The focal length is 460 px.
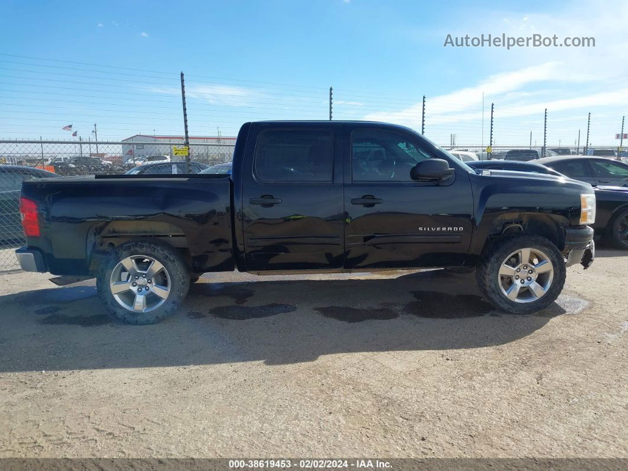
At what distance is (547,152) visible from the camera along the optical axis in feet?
74.9

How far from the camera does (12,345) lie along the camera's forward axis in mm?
4094

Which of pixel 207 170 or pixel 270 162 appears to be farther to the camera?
pixel 207 170

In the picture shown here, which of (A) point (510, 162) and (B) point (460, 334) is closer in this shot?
(B) point (460, 334)

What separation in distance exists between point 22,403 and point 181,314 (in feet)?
6.17

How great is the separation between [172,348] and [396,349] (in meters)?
1.92

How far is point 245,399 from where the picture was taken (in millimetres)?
3117

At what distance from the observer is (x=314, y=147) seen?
4641 mm

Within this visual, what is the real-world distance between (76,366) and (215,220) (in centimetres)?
171

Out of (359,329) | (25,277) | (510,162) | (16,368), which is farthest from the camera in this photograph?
(510,162)

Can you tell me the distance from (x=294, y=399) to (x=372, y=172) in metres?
2.41

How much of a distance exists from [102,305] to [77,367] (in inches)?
50.4

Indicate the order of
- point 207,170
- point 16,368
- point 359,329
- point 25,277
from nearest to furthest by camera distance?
point 16,368
point 359,329
point 25,277
point 207,170

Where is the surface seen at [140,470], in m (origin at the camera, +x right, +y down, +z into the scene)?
(-0.91, 1.23, 2.42)

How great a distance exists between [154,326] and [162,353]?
669mm

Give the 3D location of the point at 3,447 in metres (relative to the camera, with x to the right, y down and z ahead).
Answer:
(-1.77, 1.20, 2.63)

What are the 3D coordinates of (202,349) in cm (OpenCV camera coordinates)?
(-96, 98, 396)

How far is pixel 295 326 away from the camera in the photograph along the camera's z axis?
4473 millimetres

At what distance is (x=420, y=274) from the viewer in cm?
643

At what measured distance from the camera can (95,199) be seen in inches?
172

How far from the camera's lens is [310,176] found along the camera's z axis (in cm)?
458

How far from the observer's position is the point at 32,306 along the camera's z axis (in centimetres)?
522

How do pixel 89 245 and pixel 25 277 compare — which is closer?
pixel 89 245
